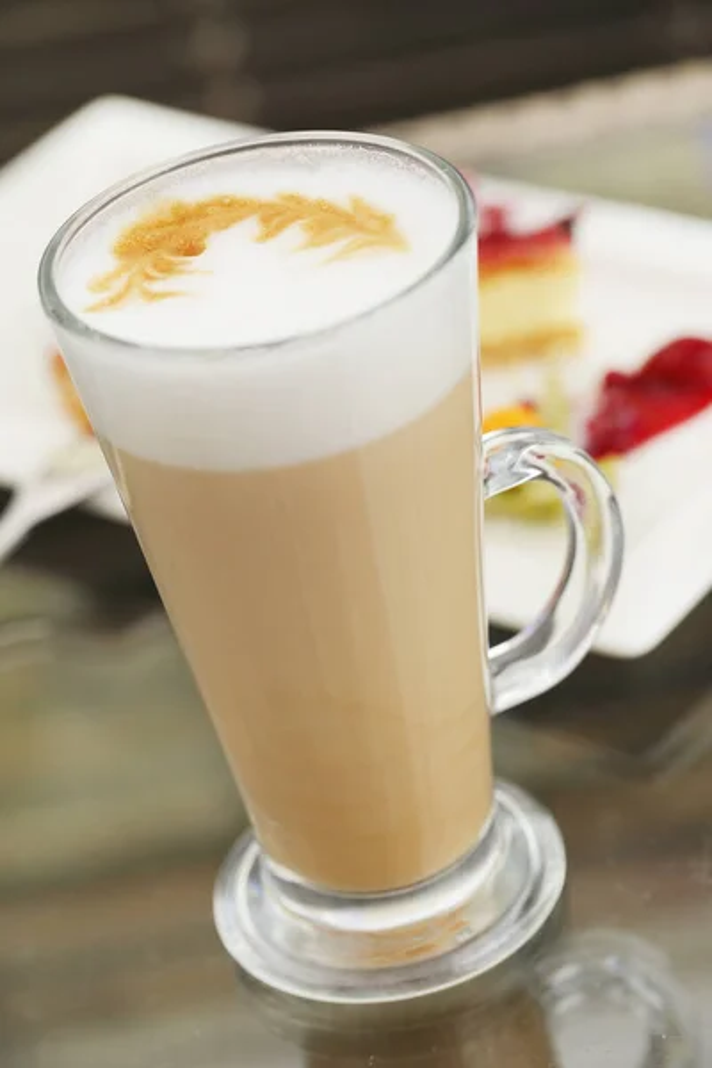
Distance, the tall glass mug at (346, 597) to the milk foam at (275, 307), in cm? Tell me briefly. ~5.6 cm
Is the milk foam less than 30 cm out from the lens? No
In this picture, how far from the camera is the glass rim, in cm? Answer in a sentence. The depth is 49.7 cm.
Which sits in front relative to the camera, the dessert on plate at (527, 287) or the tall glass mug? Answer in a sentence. The closer one is the tall glass mug.
